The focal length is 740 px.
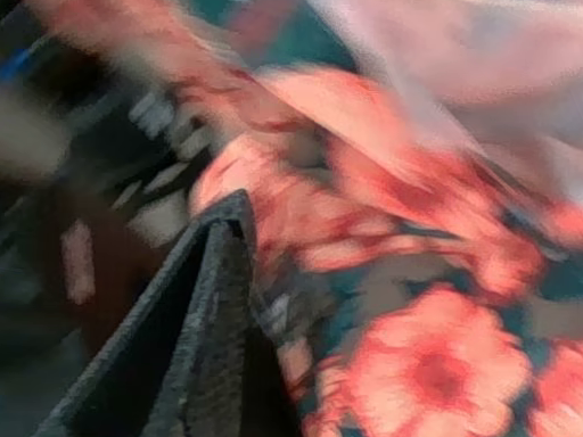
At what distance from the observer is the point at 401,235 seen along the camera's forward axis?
44.7 centimetres

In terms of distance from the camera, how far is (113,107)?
2.379ft

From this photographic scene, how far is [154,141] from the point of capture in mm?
722

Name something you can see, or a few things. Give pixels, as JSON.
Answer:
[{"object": "shirt", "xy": [437, 377]}]

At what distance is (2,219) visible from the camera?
1.229 ft
